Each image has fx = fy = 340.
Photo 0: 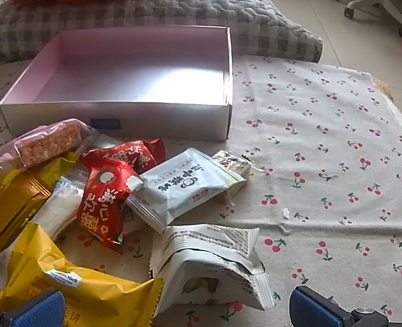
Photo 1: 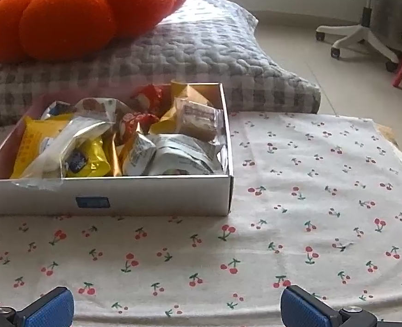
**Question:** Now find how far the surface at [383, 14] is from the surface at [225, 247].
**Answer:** 202.7 cm

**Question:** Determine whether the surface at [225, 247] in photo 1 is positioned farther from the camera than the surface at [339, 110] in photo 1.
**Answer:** no

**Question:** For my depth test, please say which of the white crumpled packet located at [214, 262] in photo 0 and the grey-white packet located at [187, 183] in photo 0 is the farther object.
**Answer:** the grey-white packet

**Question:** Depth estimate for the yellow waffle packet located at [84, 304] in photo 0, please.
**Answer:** 19.1 cm

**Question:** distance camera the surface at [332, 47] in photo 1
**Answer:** 165.8 cm

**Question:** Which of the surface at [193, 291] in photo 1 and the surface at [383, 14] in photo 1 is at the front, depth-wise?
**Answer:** the surface at [193, 291] in photo 1

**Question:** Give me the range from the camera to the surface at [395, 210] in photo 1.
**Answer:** 32.0 cm

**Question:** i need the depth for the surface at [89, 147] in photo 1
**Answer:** 34.0 cm

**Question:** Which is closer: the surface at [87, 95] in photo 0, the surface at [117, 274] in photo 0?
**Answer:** the surface at [117, 274] in photo 0

